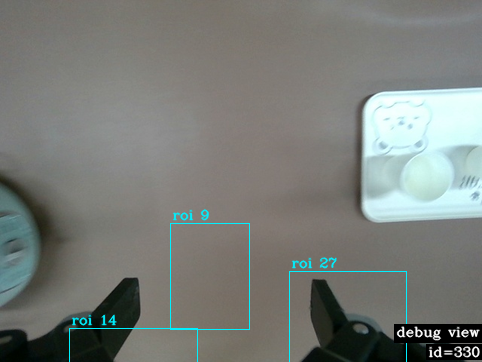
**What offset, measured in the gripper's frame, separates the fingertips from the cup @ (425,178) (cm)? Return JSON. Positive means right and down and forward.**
{"right_cm": 31.2, "down_cm": -4.4, "forward_cm": 32.1}

